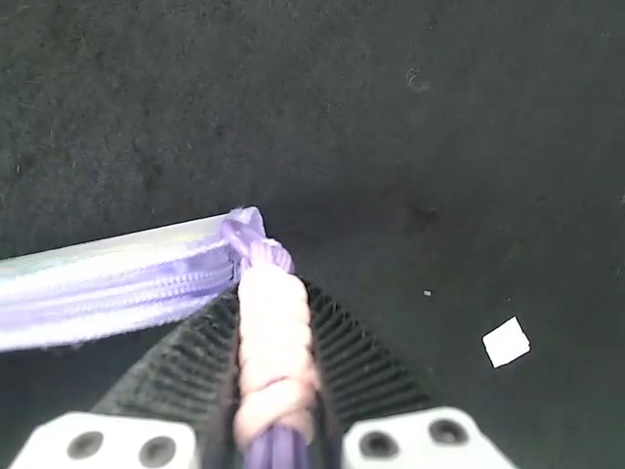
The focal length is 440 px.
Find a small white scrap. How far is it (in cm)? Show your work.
Position in the image: (507, 342)
Edges: (487, 353), (523, 333)
Size in pixels = sqrt((523 - 487)^2 + (353 - 333)^2) = 41 px
True size ≈ 2.5 cm
Depth = focal length * true size / size in pixels = 440 * 2.5 / 41 = 26.8 cm
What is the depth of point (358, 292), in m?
0.25
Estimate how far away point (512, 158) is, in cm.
24.6
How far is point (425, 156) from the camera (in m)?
0.24
